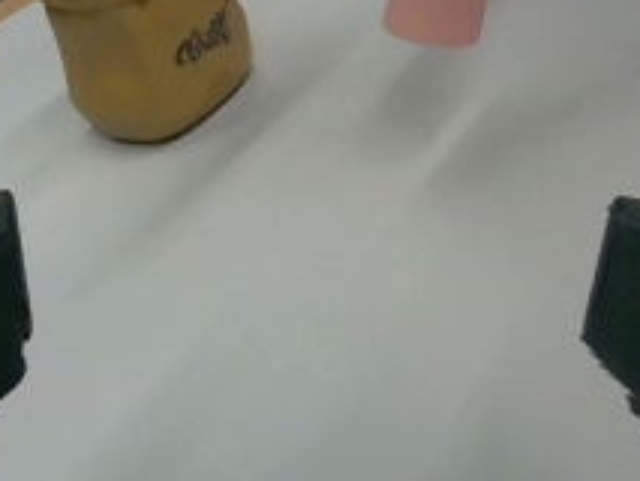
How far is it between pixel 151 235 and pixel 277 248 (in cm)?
4.9

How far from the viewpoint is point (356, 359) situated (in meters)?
0.180

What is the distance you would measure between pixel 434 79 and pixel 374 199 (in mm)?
75

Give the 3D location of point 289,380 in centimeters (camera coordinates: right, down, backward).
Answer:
(-0.9, 3.8, -17.9)

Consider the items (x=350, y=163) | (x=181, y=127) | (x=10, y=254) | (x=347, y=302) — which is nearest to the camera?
(x=10, y=254)

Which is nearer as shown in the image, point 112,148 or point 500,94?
point 500,94

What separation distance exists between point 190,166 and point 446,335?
12.8 centimetres

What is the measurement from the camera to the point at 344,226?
219 millimetres

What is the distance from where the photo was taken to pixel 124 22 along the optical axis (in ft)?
0.779

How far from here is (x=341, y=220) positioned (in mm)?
222

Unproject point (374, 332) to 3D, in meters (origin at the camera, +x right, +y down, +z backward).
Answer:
(0.015, 0.026, -0.186)

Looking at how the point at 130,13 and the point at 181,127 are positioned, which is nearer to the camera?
the point at 130,13

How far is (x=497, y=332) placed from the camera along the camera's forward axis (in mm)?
180

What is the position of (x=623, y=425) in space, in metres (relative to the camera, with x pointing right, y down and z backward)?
(0.069, 0.043, -0.156)

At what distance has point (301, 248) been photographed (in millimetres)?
215

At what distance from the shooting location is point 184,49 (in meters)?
0.254

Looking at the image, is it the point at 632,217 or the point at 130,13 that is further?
the point at 130,13

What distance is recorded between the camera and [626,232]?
9.2 cm

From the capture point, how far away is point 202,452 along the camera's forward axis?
0.166 metres

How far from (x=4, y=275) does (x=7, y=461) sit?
11.2 centimetres

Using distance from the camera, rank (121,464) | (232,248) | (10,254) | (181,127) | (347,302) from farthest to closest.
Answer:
(181,127)
(232,248)
(347,302)
(121,464)
(10,254)

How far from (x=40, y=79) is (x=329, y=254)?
0.737 feet

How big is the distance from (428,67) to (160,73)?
11.2cm
